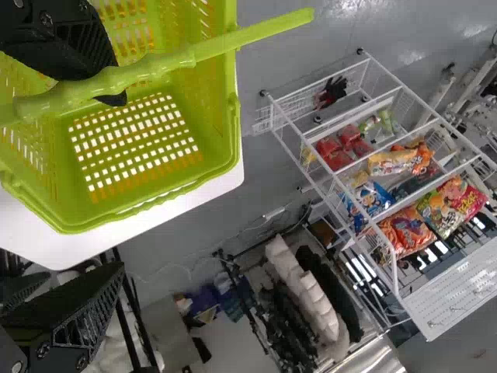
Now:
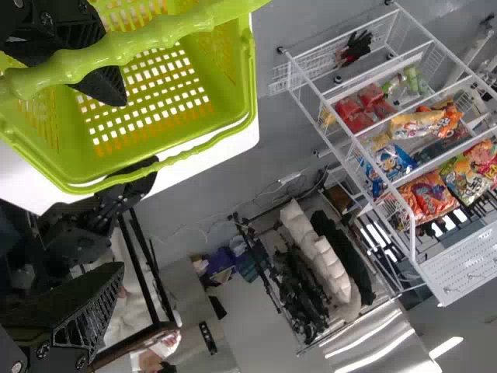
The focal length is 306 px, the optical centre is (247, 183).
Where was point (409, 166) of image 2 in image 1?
[388, 202]
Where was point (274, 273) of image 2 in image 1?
[260, 311]
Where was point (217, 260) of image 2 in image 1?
[201, 299]
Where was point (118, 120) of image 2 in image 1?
[113, 168]
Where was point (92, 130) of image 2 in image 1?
[87, 178]
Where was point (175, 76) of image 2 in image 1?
[167, 127]
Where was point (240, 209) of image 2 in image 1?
[224, 245]
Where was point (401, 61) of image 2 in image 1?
[375, 104]
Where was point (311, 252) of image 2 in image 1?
[297, 288]
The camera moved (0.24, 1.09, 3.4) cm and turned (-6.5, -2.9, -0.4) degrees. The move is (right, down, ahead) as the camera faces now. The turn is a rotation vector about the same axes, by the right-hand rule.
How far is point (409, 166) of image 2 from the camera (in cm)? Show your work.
In image 1: (388, 202)
Lens distortion: small
With the camera's turn undone = (388, 202) rotated by (6.5, 2.9, 0.4) degrees = (407, 168)
Disparity in x = 407 − 409 = -2 px, too small to triangulate
Estimated depth ≈ 149.8 cm
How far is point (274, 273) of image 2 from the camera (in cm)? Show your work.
In image 1: (260, 311)
Lens distortion: small
With the camera's turn undone = (260, 311) rotated by (6.5, 2.9, 0.4) degrees = (274, 272)
Disparity in y = 272 − 273 = -1 px, too small to triangulate
Estimated depth ≈ 326.0 cm
